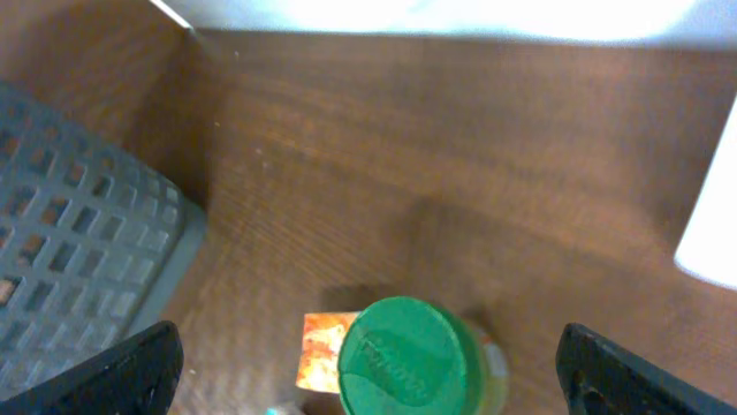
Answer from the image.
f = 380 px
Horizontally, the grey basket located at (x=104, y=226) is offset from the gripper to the left.
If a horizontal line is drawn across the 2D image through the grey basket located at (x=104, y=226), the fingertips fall below it.
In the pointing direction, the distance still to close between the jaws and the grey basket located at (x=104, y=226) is 22.1 cm.
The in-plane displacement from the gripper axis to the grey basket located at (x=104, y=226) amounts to 23.5 cm left and 8.3 cm down.
